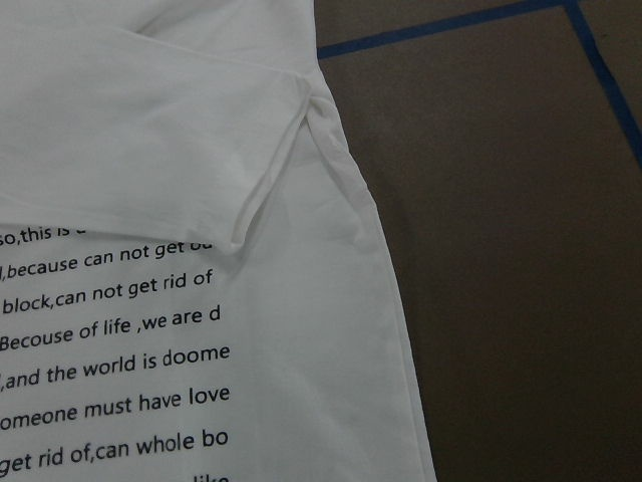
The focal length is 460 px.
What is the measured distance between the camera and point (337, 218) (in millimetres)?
284

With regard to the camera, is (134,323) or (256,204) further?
(256,204)

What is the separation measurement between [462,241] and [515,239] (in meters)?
0.030

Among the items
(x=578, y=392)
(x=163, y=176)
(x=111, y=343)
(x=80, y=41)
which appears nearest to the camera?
(x=578, y=392)

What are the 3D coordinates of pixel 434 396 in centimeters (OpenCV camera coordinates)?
(6.0, 8.3, 24.7)

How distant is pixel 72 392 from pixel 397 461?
0.181m

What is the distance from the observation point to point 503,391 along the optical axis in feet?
0.801

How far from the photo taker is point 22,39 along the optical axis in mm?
354

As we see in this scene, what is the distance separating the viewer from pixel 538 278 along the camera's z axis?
0.262 metres

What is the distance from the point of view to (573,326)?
251 millimetres

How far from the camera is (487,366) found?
24.9 centimetres

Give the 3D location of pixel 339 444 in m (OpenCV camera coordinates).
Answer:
(0.009, 0.107, 0.242)

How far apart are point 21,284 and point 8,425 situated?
8.1cm

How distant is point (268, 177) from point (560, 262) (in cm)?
18.1

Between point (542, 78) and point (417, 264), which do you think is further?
point (542, 78)

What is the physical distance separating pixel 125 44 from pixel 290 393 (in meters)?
0.275

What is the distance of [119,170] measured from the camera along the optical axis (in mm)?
300

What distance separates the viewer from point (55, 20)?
0.358 m

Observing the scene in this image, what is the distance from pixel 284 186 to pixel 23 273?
0.169 metres

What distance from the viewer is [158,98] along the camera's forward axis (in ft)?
1.052

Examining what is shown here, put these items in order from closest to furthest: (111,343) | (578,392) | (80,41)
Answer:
(578,392) < (111,343) < (80,41)

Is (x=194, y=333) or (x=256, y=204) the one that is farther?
(x=256, y=204)

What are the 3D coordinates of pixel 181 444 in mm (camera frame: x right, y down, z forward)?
(-75, 108, 245)
